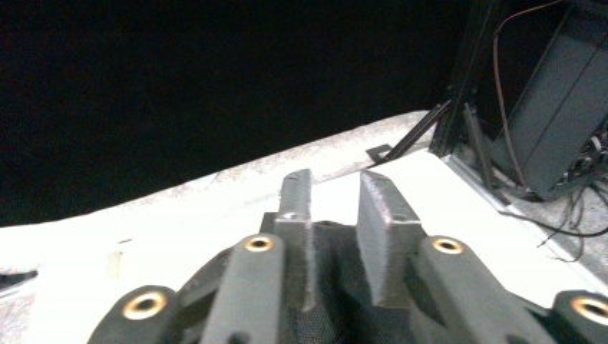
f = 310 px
sensor-to-surface at [519, 232] distance	41.9 cm
sensor-to-surface at [62, 227] distance	124.6 cm
sensor-to-surface at [95, 136] distance	92.0 cm
